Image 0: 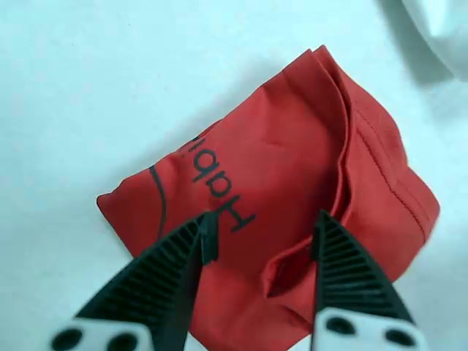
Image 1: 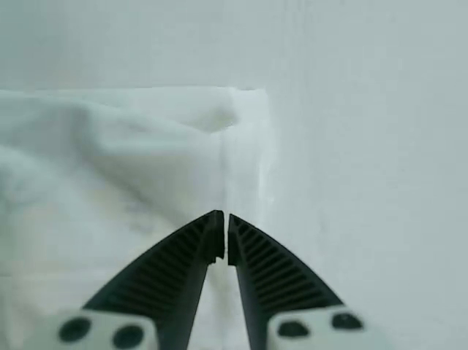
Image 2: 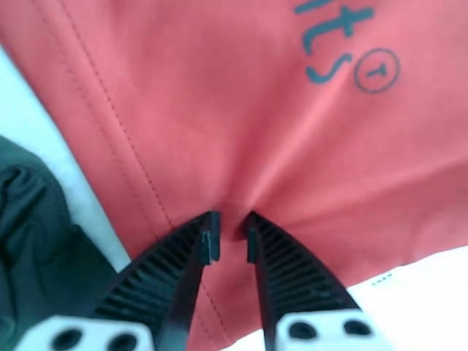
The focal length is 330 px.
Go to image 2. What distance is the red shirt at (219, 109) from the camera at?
109 mm, roughly.

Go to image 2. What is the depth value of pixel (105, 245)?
Somewhere near 120 mm.

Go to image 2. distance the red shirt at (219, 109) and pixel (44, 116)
That's roughly 55 mm.

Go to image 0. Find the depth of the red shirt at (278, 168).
184 mm, roughly.

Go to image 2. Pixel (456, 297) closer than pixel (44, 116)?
No

